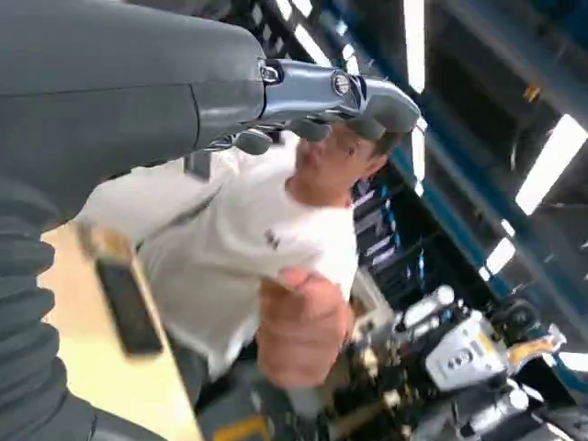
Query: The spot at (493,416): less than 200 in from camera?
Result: Yep.
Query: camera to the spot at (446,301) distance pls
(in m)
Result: About 1.945 m.
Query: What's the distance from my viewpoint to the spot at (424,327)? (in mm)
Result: About 1966 mm.
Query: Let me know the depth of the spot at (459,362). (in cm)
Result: About 178.4 cm.
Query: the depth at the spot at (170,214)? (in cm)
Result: About 70.1 cm.
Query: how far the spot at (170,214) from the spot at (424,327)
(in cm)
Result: About 163.2 cm.
